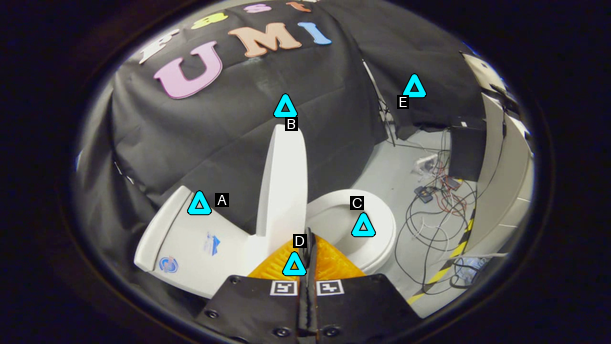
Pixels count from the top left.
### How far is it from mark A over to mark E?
About 160.2 centimeters

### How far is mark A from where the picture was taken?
About 37.8 centimeters

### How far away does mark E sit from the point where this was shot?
About 83.7 centimeters

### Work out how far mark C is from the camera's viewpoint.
About 40.0 centimeters

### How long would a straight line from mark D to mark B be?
About 68.8 centimeters

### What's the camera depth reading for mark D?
About 9.5 centimeters

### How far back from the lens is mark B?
About 61.9 centimeters

